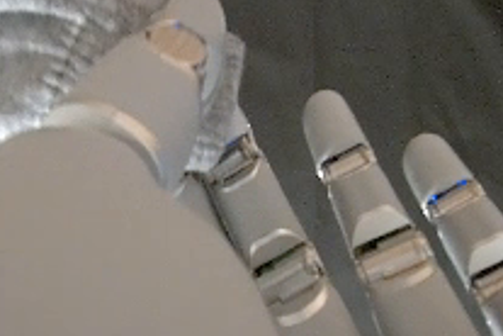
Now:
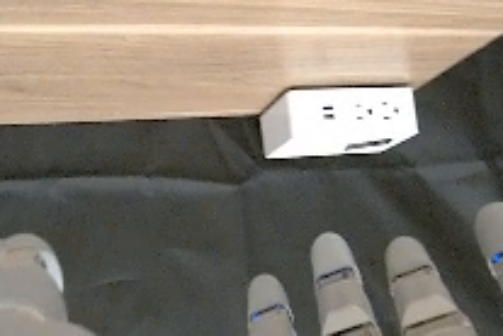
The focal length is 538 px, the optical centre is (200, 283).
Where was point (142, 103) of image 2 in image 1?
out of view
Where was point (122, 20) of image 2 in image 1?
out of view
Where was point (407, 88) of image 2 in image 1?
out of view
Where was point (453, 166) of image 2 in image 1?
out of view
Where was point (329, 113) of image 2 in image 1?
out of view
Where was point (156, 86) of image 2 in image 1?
out of view
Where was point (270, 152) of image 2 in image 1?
out of view
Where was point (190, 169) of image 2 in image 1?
out of view
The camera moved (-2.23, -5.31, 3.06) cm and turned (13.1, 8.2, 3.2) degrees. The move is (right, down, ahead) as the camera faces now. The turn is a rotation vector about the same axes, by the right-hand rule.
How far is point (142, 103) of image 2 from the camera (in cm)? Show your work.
Match in image 1: out of view, so can't triangulate
Depth by eye ≈ 49.3 cm
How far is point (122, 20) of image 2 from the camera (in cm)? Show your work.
Match in image 1: out of view, so can't triangulate
Depth by eye ≈ 35.4 cm
